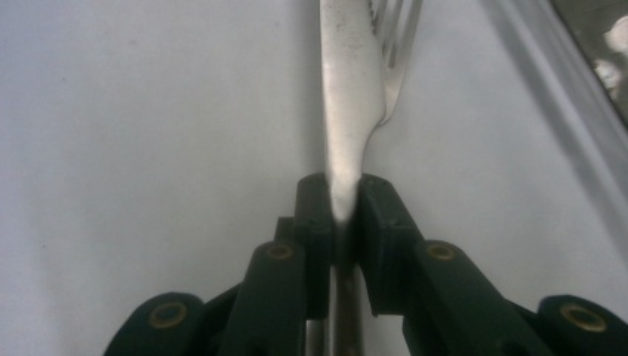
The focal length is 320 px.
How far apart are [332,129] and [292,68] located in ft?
0.151

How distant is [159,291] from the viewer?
11.2 centimetres

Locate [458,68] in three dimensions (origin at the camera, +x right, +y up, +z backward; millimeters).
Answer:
(57, 43, -125)

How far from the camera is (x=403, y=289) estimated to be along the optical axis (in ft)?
0.236

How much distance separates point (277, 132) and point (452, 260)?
0.077 meters

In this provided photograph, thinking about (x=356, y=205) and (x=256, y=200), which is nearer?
(x=356, y=205)

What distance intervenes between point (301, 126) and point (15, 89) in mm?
110

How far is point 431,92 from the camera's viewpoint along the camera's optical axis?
12.3 centimetres

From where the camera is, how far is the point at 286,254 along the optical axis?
66 mm

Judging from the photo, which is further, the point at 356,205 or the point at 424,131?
the point at 424,131

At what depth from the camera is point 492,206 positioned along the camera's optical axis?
0.117 meters

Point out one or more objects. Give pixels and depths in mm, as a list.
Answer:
- knife (348, 97): 92 mm

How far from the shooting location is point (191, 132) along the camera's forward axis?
12.0cm

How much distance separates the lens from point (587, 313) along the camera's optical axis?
0.054 metres

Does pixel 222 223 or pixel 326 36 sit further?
pixel 222 223

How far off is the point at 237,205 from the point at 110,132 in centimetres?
5.6

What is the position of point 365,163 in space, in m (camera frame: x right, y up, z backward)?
(0.019, 0.006, -0.119)

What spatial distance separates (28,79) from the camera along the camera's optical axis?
4.81 inches
